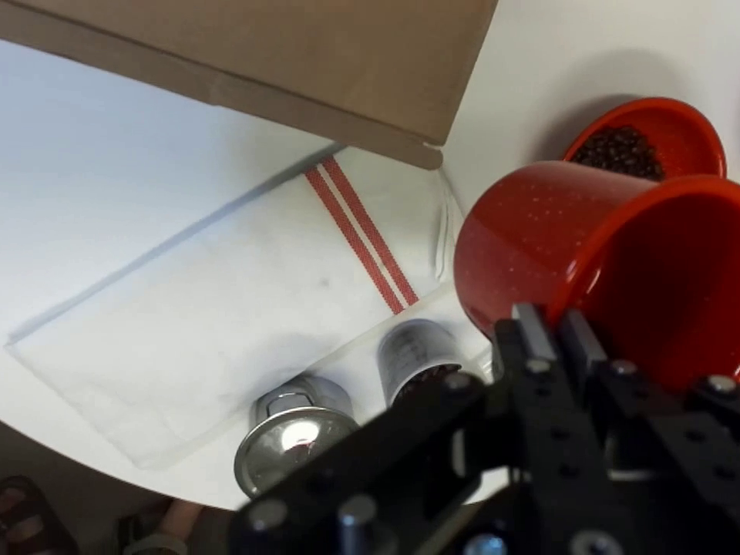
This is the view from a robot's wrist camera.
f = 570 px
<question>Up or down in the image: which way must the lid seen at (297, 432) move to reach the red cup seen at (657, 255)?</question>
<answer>Up.</answer>
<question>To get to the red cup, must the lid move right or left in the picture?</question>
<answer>Right.</answer>
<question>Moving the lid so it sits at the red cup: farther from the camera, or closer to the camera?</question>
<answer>Closer.</answer>
